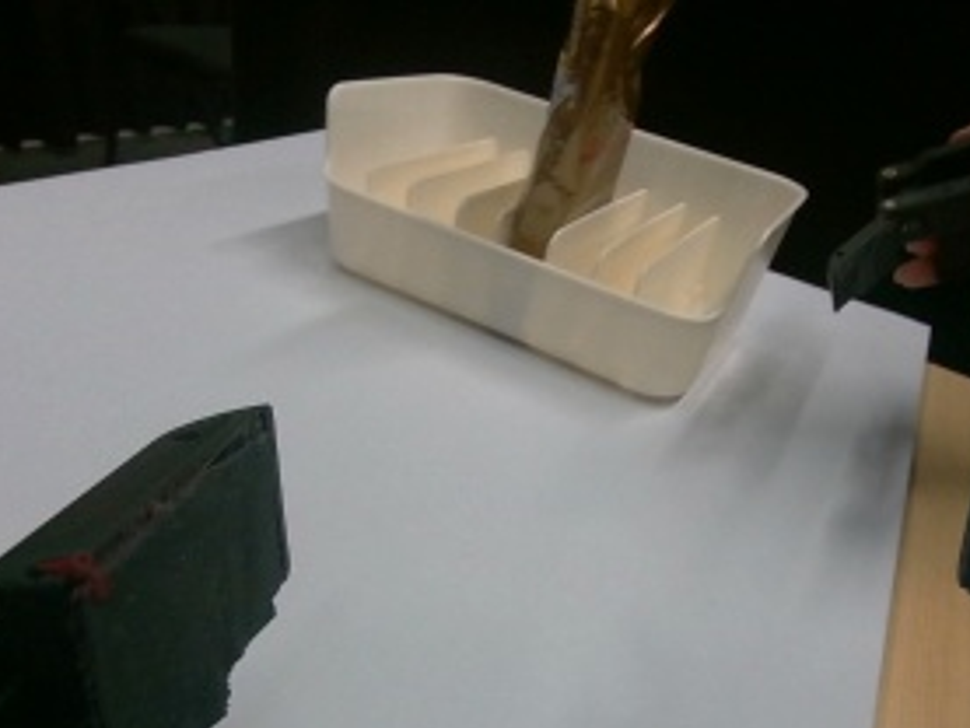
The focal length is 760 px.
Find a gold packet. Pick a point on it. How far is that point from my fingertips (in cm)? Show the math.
Where the fingertips would meet: at (618, 471), depth: about 11.4 cm
Gold packet: at (597, 82), depth: about 34.8 cm
Forward = object depth - fingertip depth = 34.8 - 11.4 = 23.4 cm
Right of the fingertips: about 1.0 cm
Down from the fingertips: about -16.3 cm
Total distance = sqrt(forward^2 + right^2 + down^2) = sqrt(23.4^2 + 1.0^2 + (-16.3)^2) = 28.5 cm
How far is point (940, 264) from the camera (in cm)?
33.6
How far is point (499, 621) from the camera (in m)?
0.237
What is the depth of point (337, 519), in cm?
25.9
